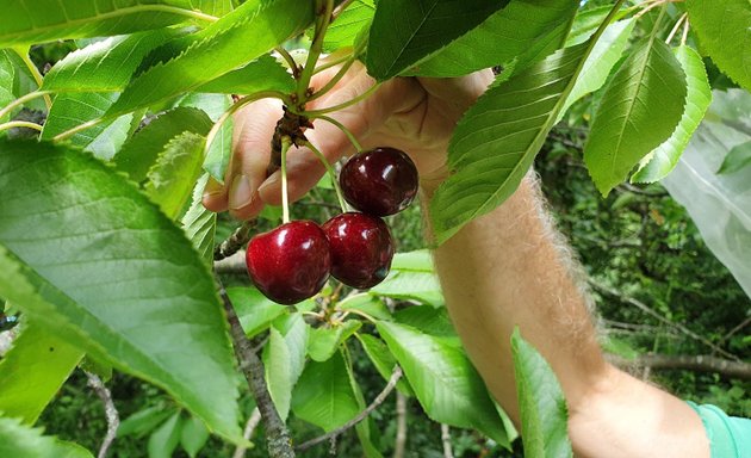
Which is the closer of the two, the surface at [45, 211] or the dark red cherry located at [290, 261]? Of the surface at [45, 211] and the dark red cherry located at [290, 261], the camera is closer to the surface at [45, 211].
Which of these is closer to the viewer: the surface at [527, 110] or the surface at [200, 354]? Between the surface at [527, 110] and the surface at [200, 354], the one more in the foreground is the surface at [200, 354].
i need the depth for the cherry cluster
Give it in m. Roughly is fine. The z-distance from the camera to the cherry cluster is 0.35 m.
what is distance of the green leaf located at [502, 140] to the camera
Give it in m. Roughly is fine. The green leaf located at [502, 140] lies at roughly 0.34 m from the camera.
